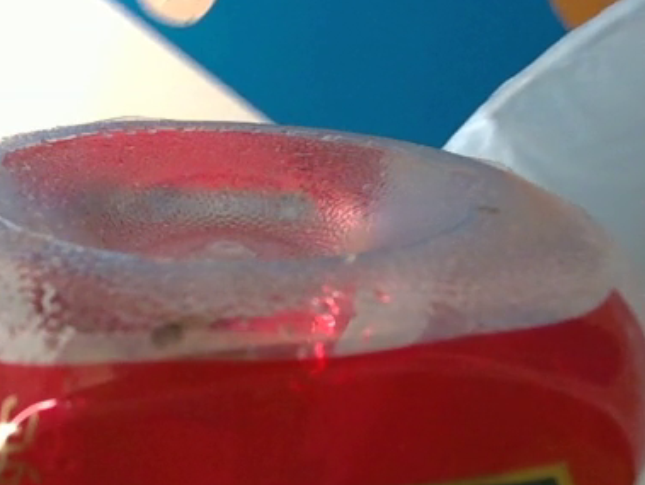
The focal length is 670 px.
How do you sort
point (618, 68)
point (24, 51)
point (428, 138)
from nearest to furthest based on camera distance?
point (618, 68), point (24, 51), point (428, 138)

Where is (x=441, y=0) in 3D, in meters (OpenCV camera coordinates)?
(0.065, -0.134, 0.387)

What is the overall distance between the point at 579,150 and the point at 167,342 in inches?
12.26

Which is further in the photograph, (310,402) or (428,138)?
(428,138)

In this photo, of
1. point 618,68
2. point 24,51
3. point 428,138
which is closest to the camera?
point 618,68

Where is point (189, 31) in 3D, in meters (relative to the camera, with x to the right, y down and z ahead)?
(-0.076, -0.120, 0.378)

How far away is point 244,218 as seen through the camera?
0.382 ft

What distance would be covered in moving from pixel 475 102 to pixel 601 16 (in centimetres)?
11.8

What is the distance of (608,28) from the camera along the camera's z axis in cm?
29.9

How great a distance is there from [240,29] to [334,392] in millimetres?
356

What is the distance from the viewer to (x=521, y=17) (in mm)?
396

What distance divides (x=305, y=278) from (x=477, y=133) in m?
0.286

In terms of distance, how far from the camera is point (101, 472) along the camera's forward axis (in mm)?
50

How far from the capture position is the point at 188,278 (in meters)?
0.060

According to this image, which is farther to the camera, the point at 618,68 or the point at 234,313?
the point at 618,68

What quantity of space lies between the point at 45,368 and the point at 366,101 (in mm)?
371

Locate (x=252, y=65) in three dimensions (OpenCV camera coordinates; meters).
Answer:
(-0.041, -0.103, 0.390)

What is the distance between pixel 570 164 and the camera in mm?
335

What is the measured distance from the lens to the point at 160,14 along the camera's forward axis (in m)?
0.373

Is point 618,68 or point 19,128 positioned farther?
point 19,128

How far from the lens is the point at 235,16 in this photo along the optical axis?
37.8 cm

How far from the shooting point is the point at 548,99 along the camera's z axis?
0.323 meters
